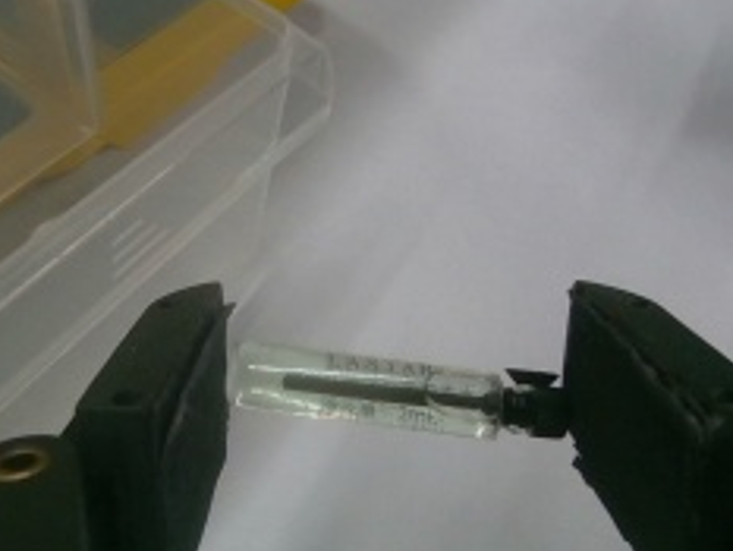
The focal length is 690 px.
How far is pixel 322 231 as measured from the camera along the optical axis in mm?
243

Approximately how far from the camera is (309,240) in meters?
0.240

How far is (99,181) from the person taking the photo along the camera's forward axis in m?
0.234

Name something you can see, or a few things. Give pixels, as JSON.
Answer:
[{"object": "small clear glass vial", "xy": [372, 388]}]

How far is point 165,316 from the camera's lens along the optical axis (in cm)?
8.9

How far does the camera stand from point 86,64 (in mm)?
190

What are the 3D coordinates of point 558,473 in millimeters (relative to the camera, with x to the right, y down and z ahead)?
(59, 62, 214)

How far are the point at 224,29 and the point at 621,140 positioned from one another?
20.9 cm

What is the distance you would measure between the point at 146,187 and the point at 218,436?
0.045 metres

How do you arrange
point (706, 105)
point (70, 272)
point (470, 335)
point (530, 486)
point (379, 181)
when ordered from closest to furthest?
point (70, 272)
point (530, 486)
point (470, 335)
point (379, 181)
point (706, 105)

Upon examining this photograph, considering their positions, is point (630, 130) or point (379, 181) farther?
point (630, 130)

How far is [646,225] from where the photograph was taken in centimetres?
28.0

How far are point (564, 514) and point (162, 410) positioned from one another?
0.171 metres

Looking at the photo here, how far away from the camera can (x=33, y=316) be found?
0.100 metres

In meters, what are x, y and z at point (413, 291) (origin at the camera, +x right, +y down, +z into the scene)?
(0.016, 0.006, 0.238)

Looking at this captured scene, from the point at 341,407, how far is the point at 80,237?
0.050 metres

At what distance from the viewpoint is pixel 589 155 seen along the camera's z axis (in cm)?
29.5
